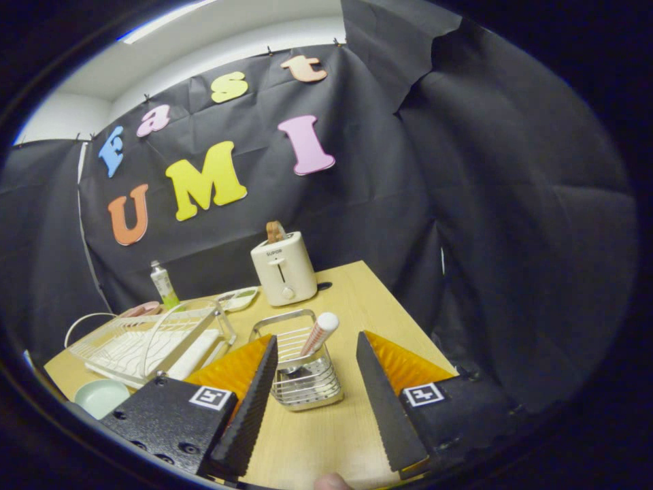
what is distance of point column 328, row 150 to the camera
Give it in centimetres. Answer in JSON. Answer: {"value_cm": 77.7}
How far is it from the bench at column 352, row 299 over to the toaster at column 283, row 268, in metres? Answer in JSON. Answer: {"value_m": 0.167}
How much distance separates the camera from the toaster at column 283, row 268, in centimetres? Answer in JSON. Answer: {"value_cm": 47.3}
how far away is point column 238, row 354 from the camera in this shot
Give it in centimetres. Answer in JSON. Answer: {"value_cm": 10.7}
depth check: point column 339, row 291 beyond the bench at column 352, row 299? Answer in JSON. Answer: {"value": true}
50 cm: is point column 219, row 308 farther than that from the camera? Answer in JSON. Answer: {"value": false}
